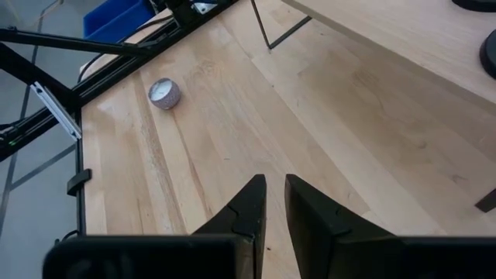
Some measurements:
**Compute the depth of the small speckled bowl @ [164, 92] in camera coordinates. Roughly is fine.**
I'd estimate 0.49 m.

